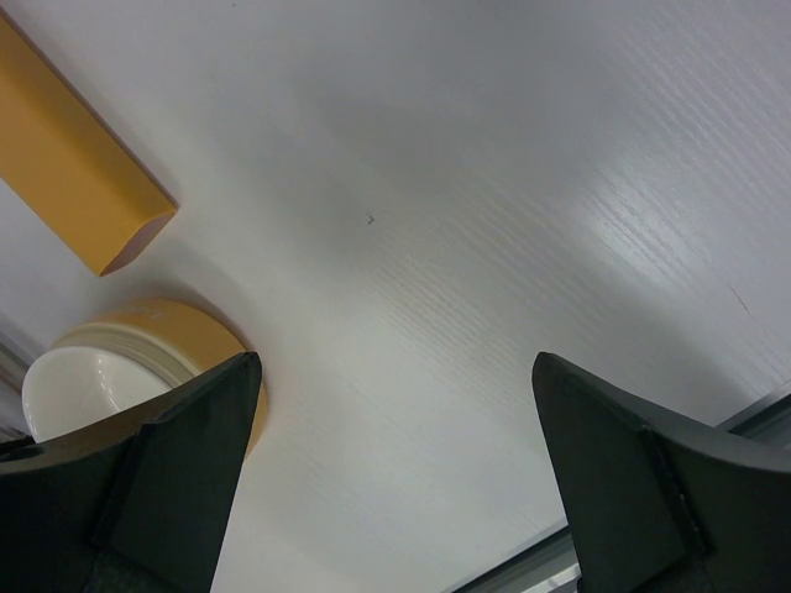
1. Pulling the lunch box @ (115, 368) to centre it in the picture: is the trailing edge its left or right side?
left
2. After spinning the image half a turn, is the orange block @ (69, 164) on the right-hand side?
yes
